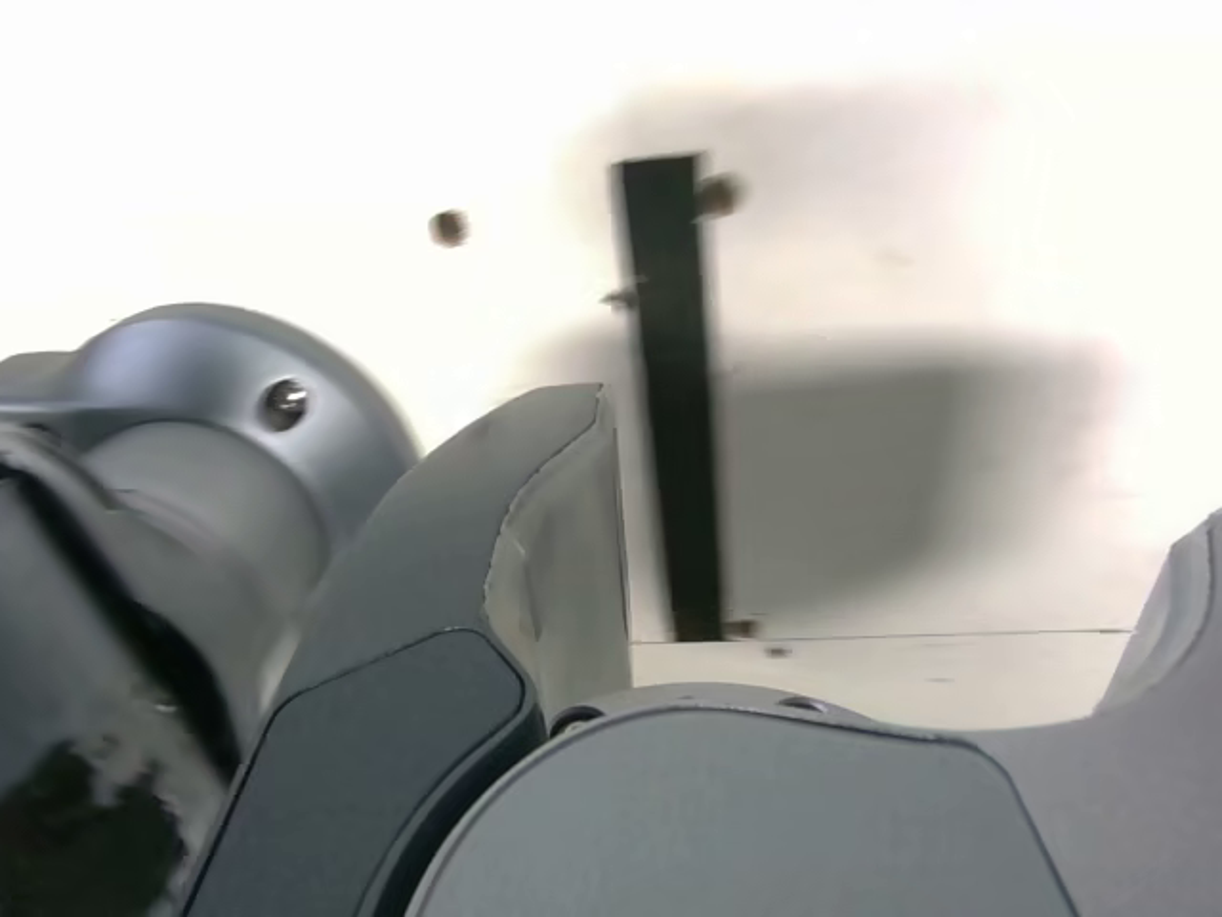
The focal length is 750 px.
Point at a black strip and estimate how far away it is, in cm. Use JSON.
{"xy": [655, 186], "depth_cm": 16.8}
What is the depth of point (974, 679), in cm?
24.4
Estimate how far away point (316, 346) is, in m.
0.19
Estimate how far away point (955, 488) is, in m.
0.20
